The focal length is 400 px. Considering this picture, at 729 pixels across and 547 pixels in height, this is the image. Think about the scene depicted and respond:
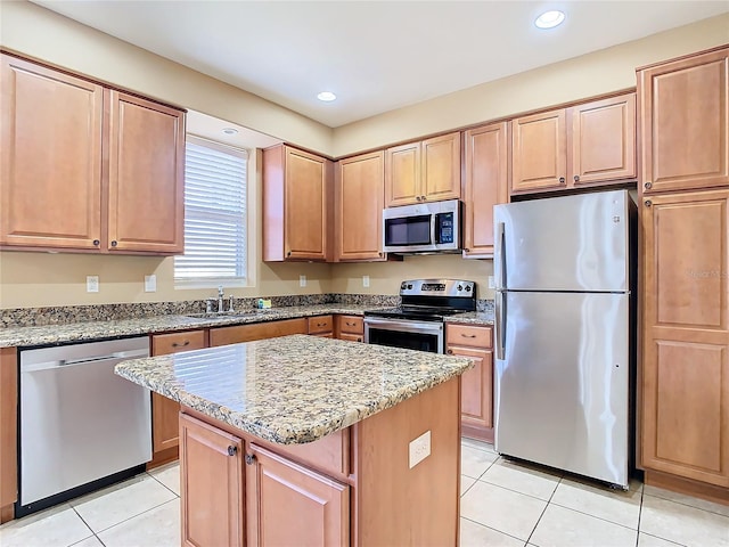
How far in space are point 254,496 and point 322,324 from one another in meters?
2.30

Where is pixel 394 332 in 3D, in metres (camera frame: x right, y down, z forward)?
(0.24, 0.47, 3.21)

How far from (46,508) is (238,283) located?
2017 mm

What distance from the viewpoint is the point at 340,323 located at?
3.61 meters

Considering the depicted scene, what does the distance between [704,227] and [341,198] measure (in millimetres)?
2843

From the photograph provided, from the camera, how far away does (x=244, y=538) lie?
125 centimetres

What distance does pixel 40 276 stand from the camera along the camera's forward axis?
2.43m

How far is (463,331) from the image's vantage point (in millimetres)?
2932

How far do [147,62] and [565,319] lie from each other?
3.11m

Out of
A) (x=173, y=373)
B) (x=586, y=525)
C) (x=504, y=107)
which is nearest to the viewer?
(x=173, y=373)

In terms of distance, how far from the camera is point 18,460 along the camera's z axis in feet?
6.40

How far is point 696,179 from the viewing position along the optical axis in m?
2.14

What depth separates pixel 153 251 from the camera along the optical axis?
270 centimetres

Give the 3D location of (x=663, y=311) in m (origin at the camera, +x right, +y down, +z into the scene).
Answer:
(1.65, 0.21, 2.23)

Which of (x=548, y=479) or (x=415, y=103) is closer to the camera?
(x=548, y=479)

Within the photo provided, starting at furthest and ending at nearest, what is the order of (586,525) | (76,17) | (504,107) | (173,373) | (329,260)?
1. (329,260)
2. (504,107)
3. (76,17)
4. (586,525)
5. (173,373)

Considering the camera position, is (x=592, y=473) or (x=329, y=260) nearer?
(x=592, y=473)

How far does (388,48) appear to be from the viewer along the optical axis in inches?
104

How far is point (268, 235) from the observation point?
3760 mm

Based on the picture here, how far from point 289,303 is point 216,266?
31.7 inches

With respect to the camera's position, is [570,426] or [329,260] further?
[329,260]

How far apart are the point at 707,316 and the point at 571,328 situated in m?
0.65

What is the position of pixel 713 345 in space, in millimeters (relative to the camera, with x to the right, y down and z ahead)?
(1814, 376, 2098)
